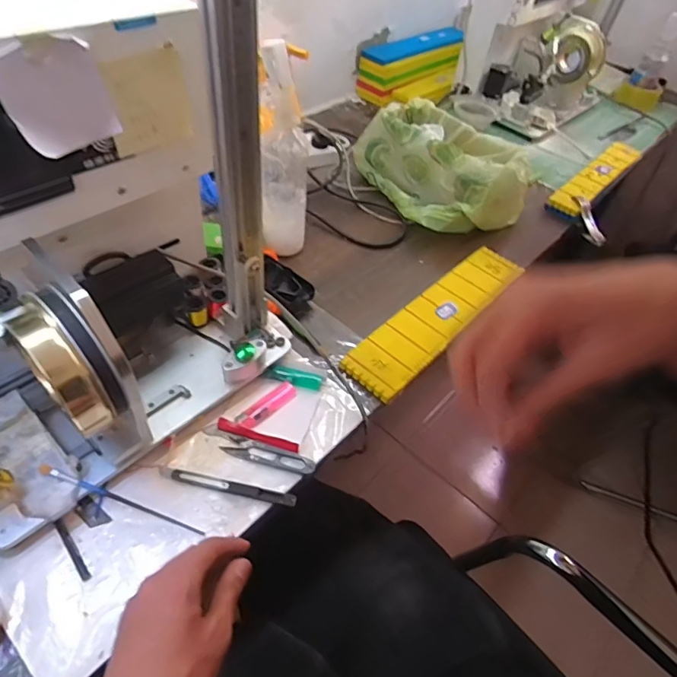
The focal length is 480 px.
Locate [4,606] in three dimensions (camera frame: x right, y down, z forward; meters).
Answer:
(-0.281, 0.226, 0.402)

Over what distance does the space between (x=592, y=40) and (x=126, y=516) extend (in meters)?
1.16

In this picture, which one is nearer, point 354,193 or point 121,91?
point 121,91

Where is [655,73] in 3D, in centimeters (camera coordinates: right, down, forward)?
(75.2, -63.0, 113.2)

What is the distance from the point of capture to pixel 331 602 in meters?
0.53

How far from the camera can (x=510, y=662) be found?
0.48 meters

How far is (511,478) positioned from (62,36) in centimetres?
130.3

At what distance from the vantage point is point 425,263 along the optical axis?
75.1 centimetres

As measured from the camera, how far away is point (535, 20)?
1031mm

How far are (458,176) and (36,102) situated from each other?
573mm

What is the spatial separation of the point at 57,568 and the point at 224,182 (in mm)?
377

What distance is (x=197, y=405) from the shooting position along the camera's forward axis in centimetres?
52.8

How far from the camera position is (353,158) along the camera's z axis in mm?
881

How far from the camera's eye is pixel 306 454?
20.17 inches

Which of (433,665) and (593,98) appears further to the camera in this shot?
(593,98)

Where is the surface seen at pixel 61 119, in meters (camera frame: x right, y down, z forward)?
(-0.214, -0.169, 0.369)

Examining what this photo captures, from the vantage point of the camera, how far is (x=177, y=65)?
40.7 cm

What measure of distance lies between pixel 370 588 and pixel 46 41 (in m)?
0.59

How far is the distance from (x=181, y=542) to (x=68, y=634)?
107mm

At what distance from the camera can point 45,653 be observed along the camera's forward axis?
38.5cm

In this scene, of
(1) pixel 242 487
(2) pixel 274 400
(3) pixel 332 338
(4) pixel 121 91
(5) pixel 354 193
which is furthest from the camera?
(5) pixel 354 193

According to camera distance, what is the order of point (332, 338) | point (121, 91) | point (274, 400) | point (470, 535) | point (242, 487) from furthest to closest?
point (470, 535) → point (332, 338) → point (274, 400) → point (242, 487) → point (121, 91)

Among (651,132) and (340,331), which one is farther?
(651,132)
